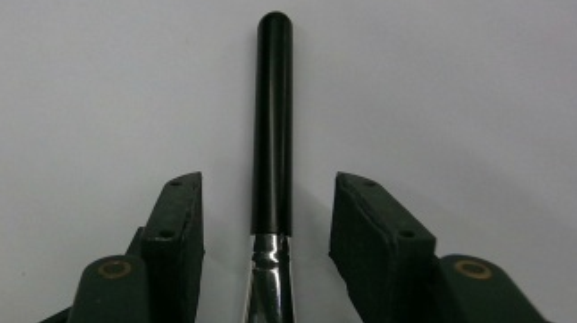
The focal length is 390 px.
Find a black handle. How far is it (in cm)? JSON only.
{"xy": [270, 186], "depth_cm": 11.1}
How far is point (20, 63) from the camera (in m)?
0.129
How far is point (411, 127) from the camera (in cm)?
12.6
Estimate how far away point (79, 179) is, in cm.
11.9
